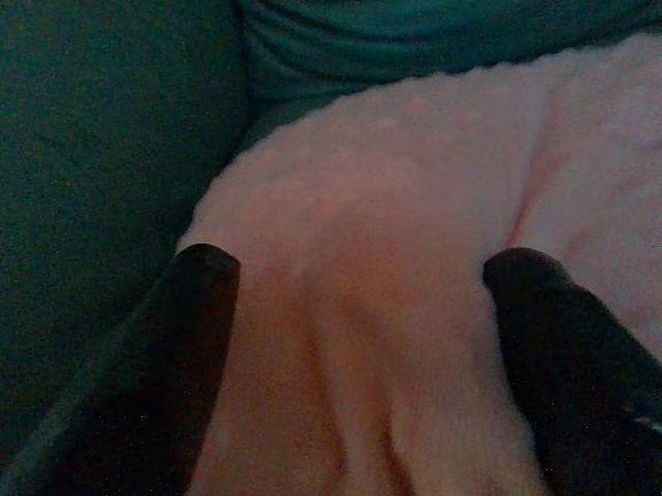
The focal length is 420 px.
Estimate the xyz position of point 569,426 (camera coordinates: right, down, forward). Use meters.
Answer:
(0.036, 0.027, 0.064)

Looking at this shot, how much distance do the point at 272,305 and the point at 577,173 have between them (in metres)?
0.096

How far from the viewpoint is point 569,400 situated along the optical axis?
6.5 cm

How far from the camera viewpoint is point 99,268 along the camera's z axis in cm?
19.9

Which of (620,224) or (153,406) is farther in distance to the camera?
(620,224)

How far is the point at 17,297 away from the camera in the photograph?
0.168 m

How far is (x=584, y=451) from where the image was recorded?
0.061 m

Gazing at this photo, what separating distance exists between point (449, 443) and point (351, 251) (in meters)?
0.047

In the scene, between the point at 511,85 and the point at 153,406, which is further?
the point at 511,85

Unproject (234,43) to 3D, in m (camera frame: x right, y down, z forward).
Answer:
(-0.091, -0.185, 0.378)

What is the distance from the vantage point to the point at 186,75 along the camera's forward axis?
0.307 metres

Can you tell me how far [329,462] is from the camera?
0.077 m

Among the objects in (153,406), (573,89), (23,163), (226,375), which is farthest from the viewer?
(23,163)

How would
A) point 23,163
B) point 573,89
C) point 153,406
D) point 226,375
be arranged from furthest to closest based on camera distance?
point 23,163
point 573,89
point 226,375
point 153,406

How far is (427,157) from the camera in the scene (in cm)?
12.3

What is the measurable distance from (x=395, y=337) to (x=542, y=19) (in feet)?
1.258

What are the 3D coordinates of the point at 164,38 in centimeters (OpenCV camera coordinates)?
(-12.2, -15.2, 30.2)

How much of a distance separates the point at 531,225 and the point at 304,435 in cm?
7.7

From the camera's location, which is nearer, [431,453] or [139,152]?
[431,453]

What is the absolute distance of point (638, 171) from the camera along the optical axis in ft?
0.394

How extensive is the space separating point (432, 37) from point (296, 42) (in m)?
0.123

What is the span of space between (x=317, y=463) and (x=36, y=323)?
0.149 m

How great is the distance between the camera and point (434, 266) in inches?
3.75
